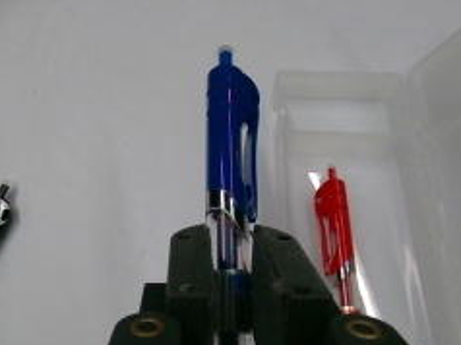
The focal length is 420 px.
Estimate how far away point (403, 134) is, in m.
0.235
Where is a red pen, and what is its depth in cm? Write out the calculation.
Position in the image: (334, 223)
Edges: (320, 243), (351, 238)
Apparent span = √((351 − 320)² + (243 − 238)²) = 31 px
Real span ≈ 1.4 cm
Distance from the camera = focal length × real span ÷ apparent span = 420 × 1.4 ÷ 31 = 19.0 cm
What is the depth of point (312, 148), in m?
0.235
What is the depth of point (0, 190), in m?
0.218
